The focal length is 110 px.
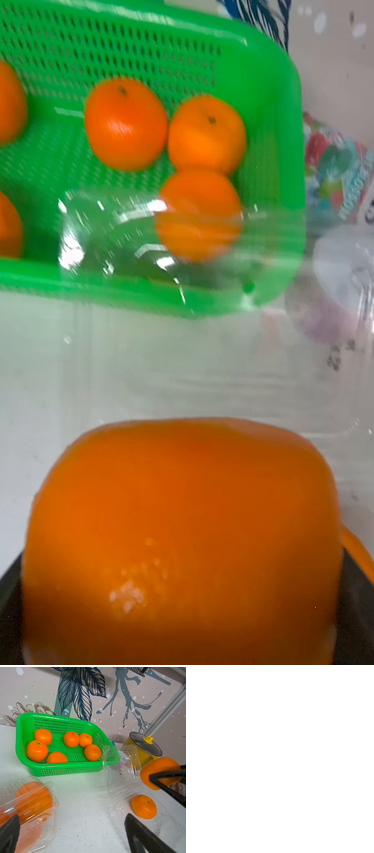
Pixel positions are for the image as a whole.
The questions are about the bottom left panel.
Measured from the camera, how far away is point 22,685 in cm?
37.4

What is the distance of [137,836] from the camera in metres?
0.087

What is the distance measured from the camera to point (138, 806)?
40.5 centimetres

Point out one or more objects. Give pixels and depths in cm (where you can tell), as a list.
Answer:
- green basket [68, 769]
- clear ribbed plastic clamshell box [27, 801]
- perforated plastic basket [22, 739]: 28.7 cm

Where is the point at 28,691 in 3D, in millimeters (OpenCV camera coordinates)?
(-270, -270, 398)

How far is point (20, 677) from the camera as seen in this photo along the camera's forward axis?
357mm

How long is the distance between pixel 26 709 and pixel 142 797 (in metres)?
0.587

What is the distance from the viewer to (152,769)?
261 millimetres

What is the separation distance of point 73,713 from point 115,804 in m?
0.443

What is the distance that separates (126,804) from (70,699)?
0.488m

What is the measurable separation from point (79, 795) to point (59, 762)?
12.7 centimetres

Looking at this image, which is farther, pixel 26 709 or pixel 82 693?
pixel 82 693

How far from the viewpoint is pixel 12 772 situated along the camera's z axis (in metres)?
0.295

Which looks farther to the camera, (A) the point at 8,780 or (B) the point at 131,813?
(B) the point at 131,813

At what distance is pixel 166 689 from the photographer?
2.151 ft

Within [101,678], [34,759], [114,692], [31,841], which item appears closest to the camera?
[31,841]

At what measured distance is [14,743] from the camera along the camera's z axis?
36.5 cm

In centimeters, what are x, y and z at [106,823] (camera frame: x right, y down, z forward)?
(3.8, 18.4, 34.8)
